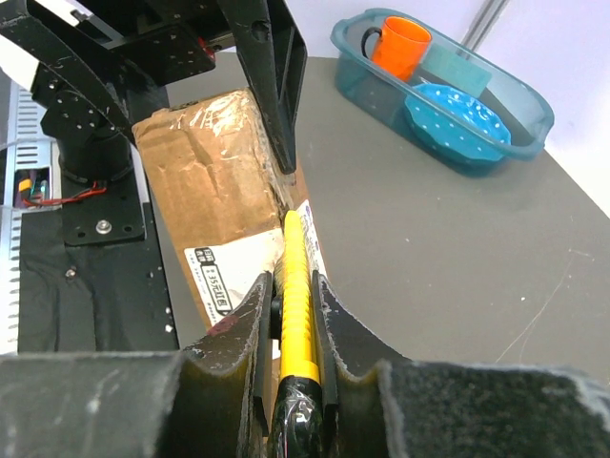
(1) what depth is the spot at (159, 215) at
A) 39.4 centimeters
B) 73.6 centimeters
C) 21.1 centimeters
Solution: A
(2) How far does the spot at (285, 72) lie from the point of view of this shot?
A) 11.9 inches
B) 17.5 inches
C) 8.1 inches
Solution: C
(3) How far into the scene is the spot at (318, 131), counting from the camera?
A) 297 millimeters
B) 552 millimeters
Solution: B
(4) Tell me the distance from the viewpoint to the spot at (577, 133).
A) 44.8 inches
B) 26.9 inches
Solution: B
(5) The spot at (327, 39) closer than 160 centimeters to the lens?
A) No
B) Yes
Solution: B
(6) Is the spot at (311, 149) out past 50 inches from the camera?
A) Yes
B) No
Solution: B
